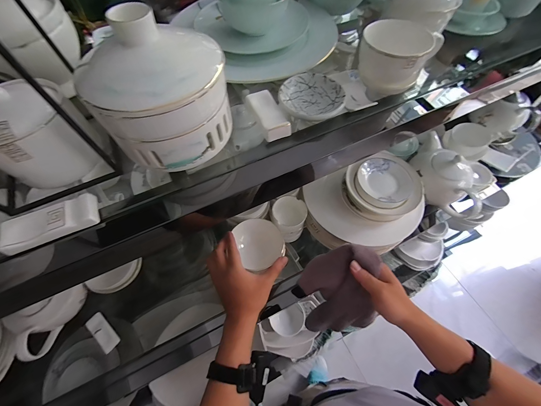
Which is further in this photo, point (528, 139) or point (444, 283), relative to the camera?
point (444, 283)

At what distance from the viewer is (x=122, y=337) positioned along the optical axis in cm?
77.2

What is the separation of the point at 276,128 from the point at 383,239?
1.679ft

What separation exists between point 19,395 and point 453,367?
1.227m

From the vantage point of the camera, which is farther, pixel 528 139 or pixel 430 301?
pixel 430 301

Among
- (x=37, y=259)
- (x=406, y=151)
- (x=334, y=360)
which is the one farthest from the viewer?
(x=334, y=360)

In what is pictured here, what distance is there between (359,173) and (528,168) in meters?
0.562

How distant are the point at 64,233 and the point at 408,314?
0.459 m

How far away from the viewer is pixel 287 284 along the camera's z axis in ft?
2.204

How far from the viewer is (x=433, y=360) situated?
375mm

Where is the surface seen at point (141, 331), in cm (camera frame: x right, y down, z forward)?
(-38.2, 37.9, 72.0)

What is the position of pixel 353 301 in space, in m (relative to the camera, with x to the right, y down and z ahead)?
(0.149, 0.177, 0.438)

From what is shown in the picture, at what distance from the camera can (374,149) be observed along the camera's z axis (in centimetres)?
71.1

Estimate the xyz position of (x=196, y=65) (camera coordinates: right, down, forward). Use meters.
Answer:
(-0.066, -0.122, 0.216)

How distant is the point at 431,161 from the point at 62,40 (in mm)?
713

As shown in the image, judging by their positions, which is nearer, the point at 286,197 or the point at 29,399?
the point at 286,197

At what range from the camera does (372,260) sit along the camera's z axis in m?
0.395

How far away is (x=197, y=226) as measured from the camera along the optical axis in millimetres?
505

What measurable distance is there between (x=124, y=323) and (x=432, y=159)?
3.339 ft

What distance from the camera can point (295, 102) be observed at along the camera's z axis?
1.064 feet

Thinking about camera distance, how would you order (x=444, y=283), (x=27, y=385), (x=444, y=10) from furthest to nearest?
(x=444, y=283) → (x=27, y=385) → (x=444, y=10)

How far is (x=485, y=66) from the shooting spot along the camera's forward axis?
53.7 cm

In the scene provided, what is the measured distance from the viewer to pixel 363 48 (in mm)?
311
